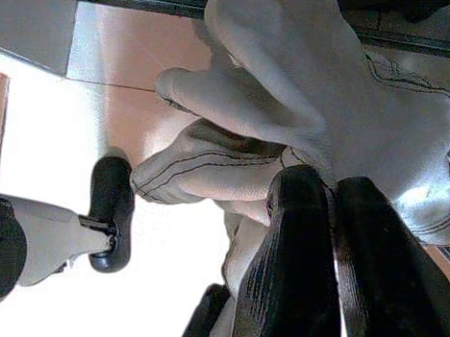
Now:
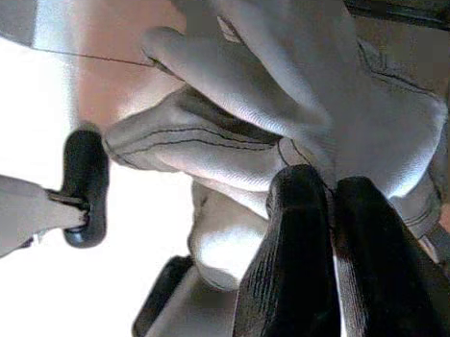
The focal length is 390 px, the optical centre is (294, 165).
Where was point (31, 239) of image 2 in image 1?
[64, 264]
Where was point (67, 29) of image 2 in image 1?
[99, 60]
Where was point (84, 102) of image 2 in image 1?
[112, 130]
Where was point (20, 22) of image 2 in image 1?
[55, 54]
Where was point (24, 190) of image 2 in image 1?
[59, 216]
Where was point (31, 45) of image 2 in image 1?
[64, 75]
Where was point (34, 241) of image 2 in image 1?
[66, 266]
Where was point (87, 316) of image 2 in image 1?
out of view
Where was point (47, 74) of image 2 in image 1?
[78, 103]
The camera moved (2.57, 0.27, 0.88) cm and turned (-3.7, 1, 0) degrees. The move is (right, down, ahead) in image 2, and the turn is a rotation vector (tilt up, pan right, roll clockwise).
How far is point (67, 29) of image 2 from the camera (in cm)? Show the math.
Match in image 1: (99, 60)
Lens distortion: small
Corrected for the turn = (99, 60) rotated by (3.7, -1, 0) degrees = (86, 31)
Disparity in x = 86 - 67 = 19 px
Pixels from centre = 86 - 294 = -208 px
Depth = (focal length · move right - pixels from centre · move ahead) / disparity = (390 · 2.57 - (-208) · 0.88) / 19 = (1002.3 - (-183.04)) / 19 = 1185.34 / 19 = 62.4 cm
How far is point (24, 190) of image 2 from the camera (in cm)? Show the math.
Match in image 1: (59, 216)
Lens distortion: small
Corrected for the turn = (59, 216) rotated by (3.7, -1, 0) degrees = (51, 191)
Disparity in x = 51 - 24 = 27 px
Pixels from centre = 51 - 294 = -243 px
Depth = (focal length · move right - pixels from centre · move ahead) / disparity = (390 · 2.57 - (-243) · 0.88) / 27 = (1002.3 - (-213.84)) / 27 = 1216.14 / 27 = 45.0 cm
